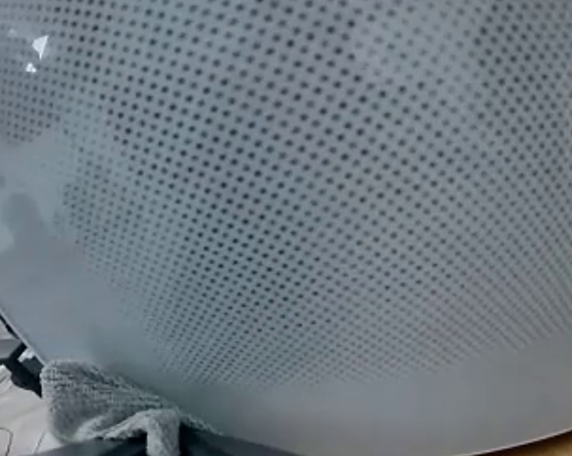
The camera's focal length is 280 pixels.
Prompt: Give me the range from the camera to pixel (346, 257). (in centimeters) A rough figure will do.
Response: 10cm

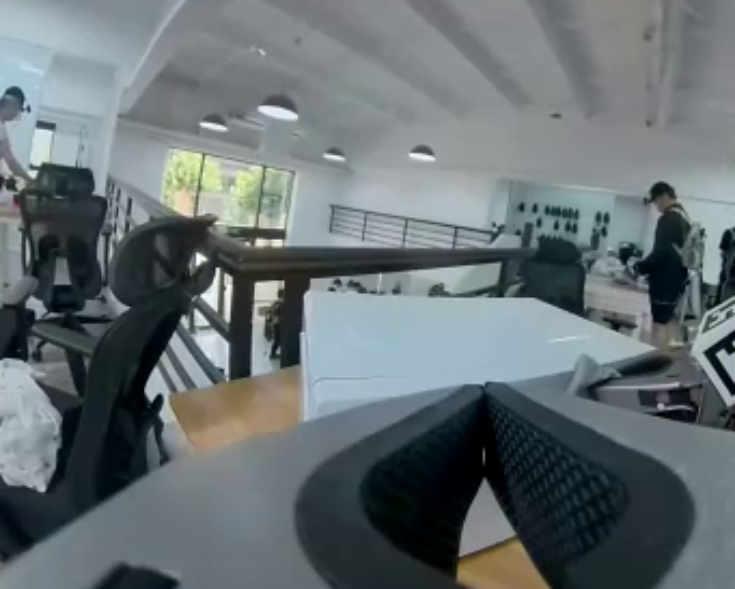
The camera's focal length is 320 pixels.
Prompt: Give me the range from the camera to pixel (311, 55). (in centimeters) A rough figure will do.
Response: 428cm

